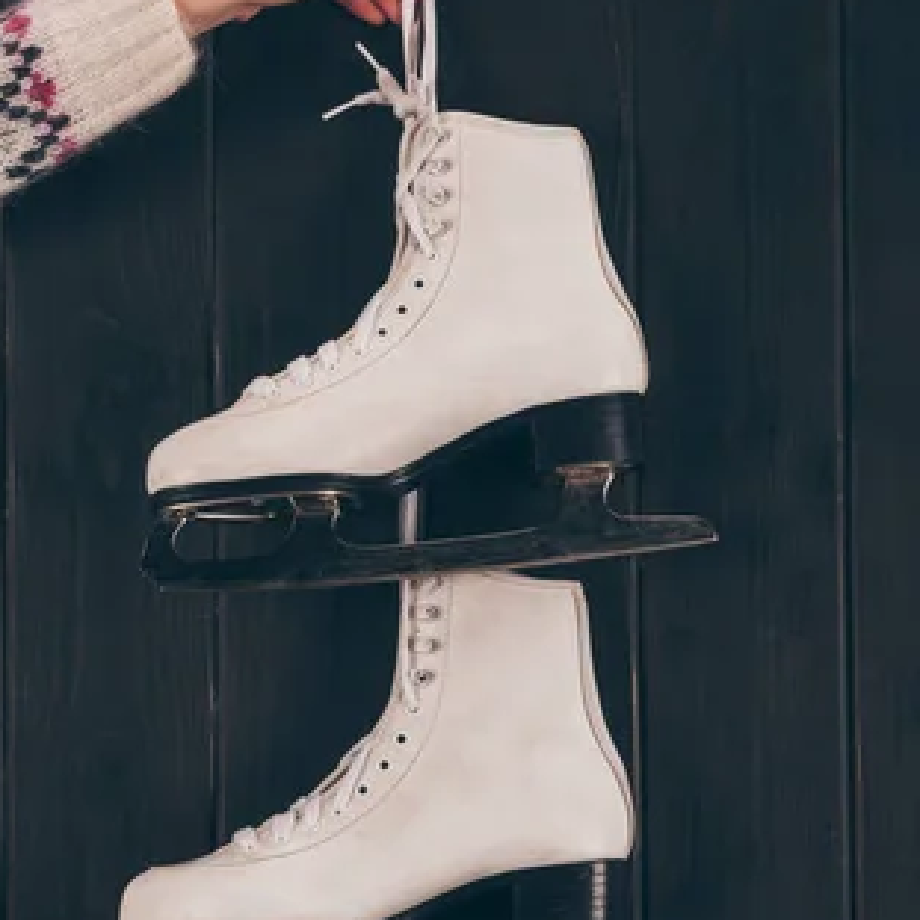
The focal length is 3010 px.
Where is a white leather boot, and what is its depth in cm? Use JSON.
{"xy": [436, 356], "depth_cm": 148.7}
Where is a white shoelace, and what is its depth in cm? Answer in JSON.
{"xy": [406, 181], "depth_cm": 152.2}
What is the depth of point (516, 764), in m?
1.501
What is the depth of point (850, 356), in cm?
160.3
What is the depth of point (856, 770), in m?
1.593
